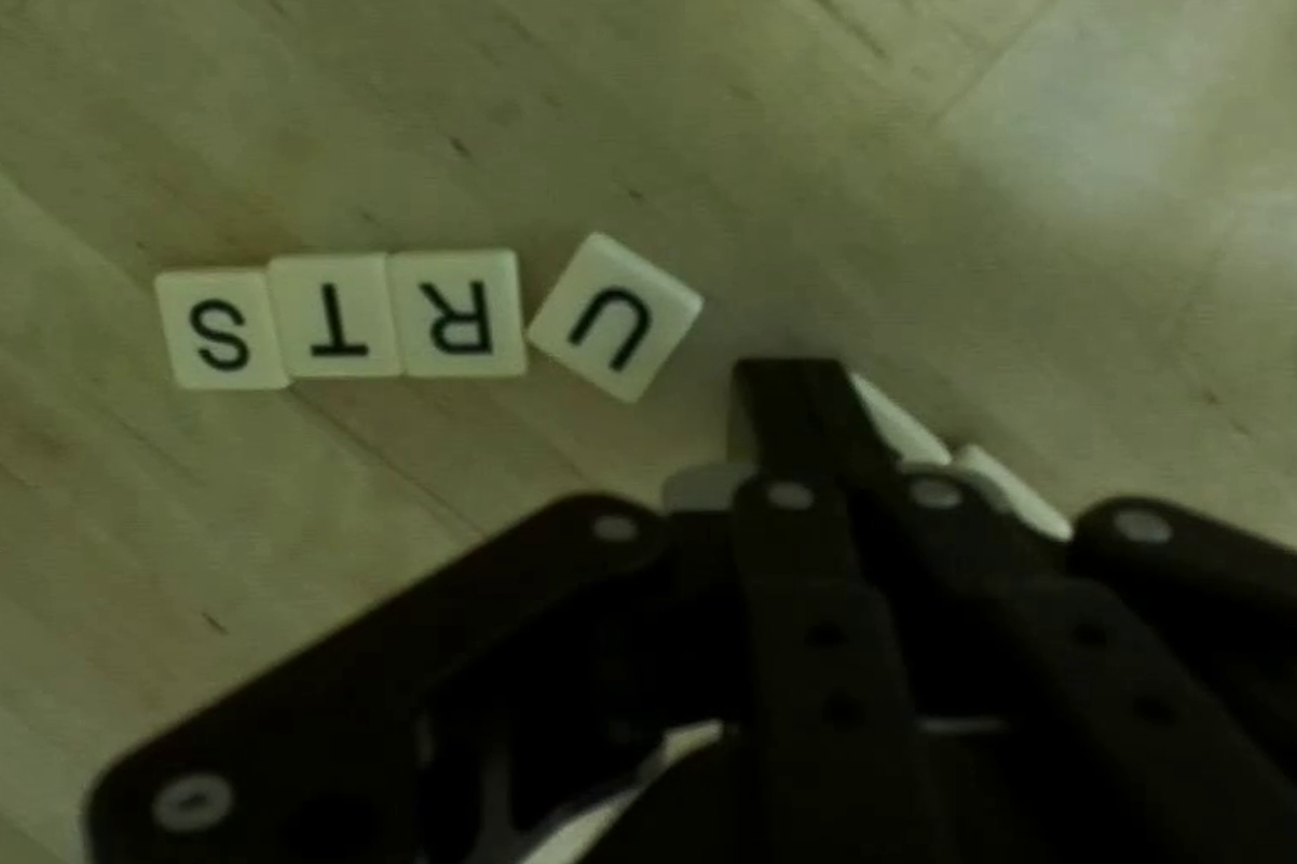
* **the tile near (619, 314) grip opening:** 1.8 cm
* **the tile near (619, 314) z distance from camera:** 17.3 cm
